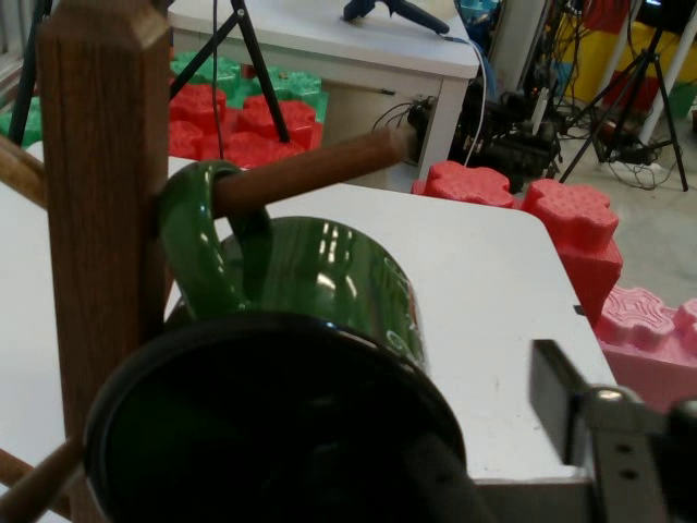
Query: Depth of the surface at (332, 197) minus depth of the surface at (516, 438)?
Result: 10.9 inches
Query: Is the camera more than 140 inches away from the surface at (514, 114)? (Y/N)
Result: N
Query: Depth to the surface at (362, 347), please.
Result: 5.7 inches
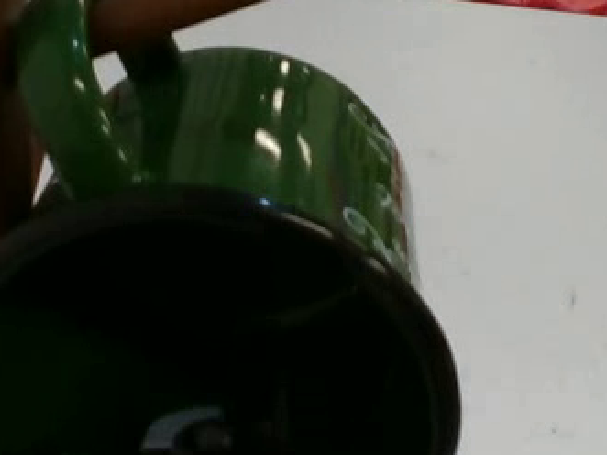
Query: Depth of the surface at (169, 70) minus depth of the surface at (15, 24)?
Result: 1.1 inches
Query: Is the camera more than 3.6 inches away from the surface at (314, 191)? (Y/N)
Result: Y
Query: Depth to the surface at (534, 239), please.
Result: 24.1 inches
